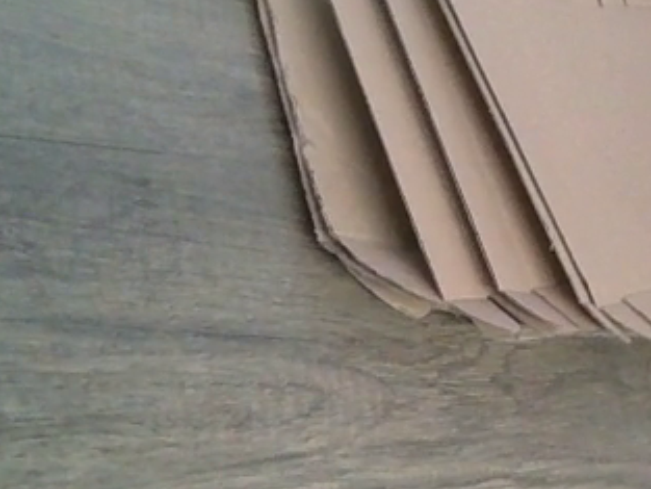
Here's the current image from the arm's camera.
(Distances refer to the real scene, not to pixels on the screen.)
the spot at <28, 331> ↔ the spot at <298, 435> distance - 10.0 cm
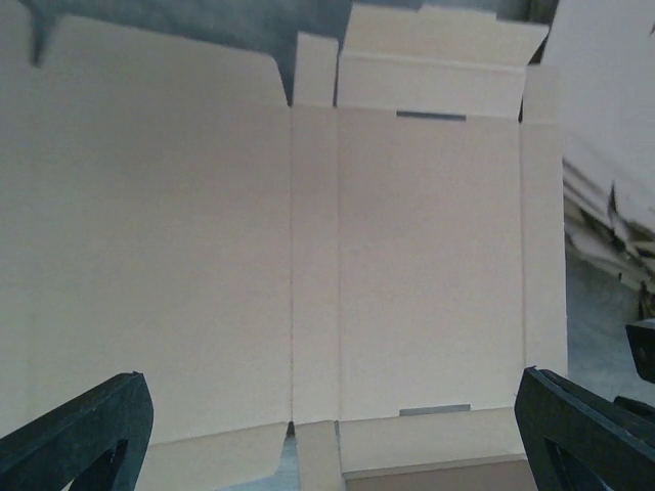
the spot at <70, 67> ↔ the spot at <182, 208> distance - 9.1 cm
